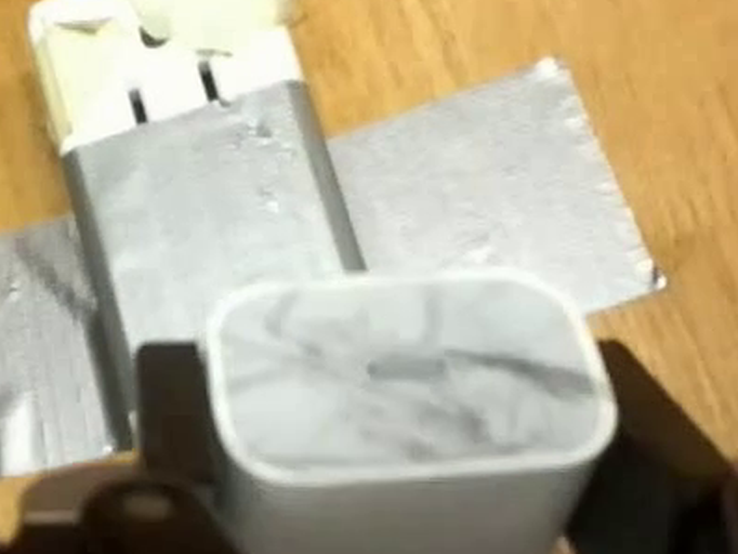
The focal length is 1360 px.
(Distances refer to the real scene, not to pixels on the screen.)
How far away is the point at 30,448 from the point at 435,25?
117 millimetres

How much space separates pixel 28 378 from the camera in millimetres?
260

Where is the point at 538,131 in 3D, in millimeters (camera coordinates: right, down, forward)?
(32, -28, 274)

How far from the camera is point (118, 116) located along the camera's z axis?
0.247 meters

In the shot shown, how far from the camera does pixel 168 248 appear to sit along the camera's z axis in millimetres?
236

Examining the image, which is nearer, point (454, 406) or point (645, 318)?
point (454, 406)

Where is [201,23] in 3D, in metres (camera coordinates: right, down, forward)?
(-0.031, -0.046, 0.252)

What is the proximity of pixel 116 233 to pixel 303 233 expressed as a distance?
0.109ft

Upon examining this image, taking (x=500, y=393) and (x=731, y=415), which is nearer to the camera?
(x=500, y=393)

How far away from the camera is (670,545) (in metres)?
0.138

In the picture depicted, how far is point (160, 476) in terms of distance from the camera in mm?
129

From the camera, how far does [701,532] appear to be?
5.20 inches

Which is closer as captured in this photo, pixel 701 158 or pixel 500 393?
pixel 500 393

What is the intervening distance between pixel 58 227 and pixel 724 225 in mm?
126

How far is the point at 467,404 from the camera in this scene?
15.1 centimetres

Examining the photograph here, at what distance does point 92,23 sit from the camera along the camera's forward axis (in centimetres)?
25.2
